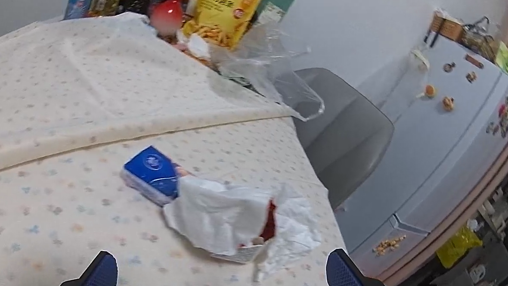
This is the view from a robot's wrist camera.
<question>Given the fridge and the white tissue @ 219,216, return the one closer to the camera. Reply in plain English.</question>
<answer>The white tissue, by the look of it.</answer>
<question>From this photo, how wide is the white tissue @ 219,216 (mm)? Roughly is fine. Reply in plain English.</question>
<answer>I'd put it at 57 millimeters.</answer>
